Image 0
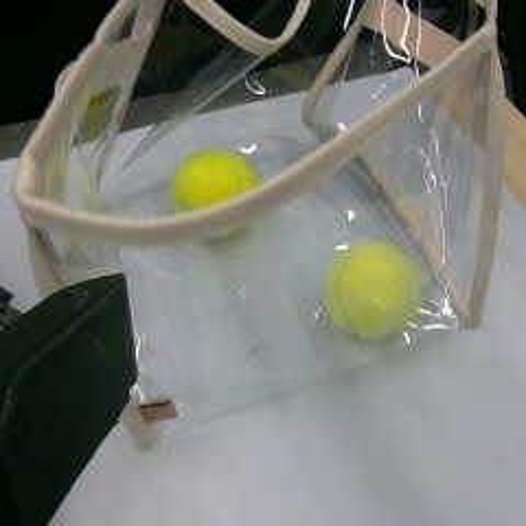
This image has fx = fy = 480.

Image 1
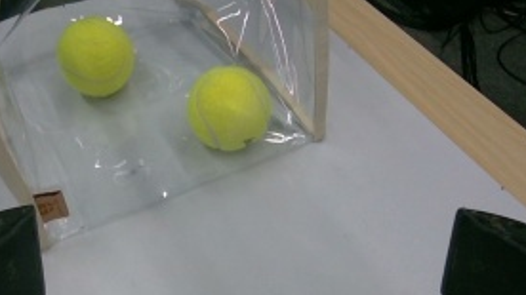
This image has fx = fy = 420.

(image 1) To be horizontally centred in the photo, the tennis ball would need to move right.
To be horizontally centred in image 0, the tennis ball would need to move left.
